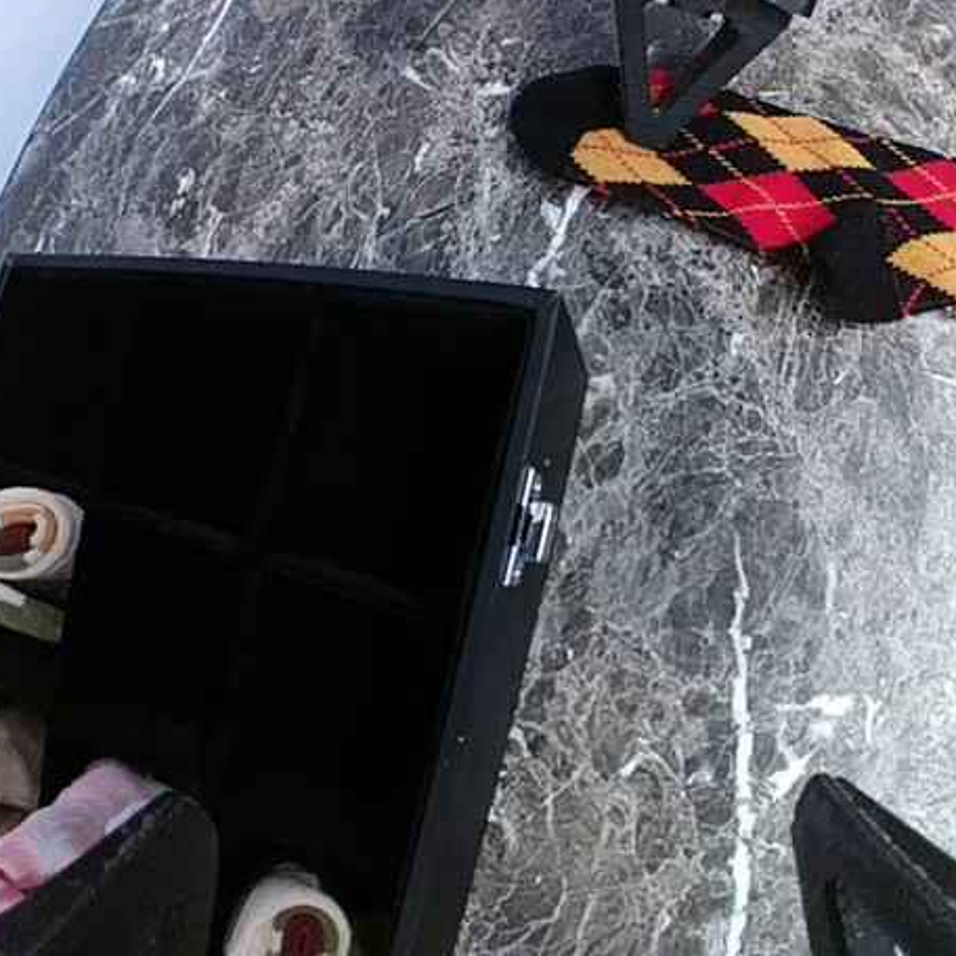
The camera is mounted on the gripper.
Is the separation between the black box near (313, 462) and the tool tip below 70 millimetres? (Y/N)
N.
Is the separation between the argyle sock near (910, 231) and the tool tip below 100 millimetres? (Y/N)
N.
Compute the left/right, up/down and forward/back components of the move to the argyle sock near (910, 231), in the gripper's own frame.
Right 159 millimetres, up 70 millimetres, forward 189 millimetres.
